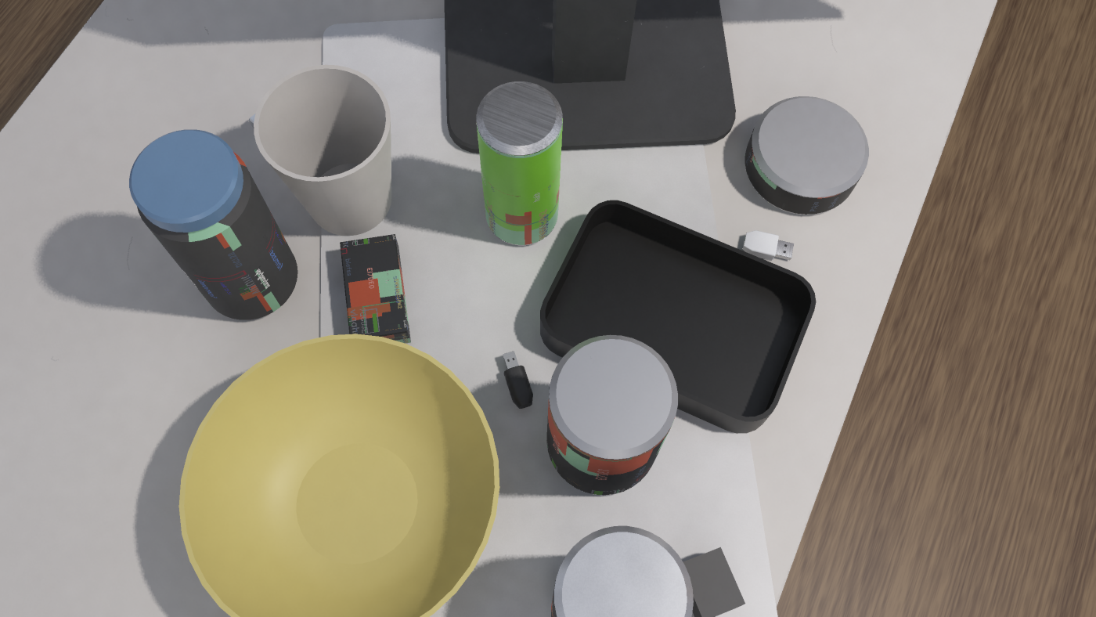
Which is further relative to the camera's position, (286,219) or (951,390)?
(951,390)

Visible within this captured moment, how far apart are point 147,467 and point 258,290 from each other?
0.139 m

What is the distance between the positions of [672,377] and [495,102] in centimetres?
19.9

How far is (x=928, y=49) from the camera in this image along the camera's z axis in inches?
31.03

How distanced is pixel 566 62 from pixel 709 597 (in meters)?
0.391

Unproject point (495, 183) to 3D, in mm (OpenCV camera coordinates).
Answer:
(-34, -81, 638)

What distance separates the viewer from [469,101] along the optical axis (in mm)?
750

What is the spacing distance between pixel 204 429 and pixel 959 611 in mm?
1043

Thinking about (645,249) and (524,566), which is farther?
(645,249)

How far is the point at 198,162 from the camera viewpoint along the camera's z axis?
56.9 centimetres

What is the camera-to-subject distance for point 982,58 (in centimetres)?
158.7

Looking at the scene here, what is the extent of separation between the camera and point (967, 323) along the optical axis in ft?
4.642

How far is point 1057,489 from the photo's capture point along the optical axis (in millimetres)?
1327

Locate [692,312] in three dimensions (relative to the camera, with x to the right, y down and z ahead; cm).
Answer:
(10.2, 0.2, 69.6)

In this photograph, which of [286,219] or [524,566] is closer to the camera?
[524,566]

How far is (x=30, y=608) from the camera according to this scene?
24.41 inches

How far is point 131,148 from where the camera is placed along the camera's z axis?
0.745 m
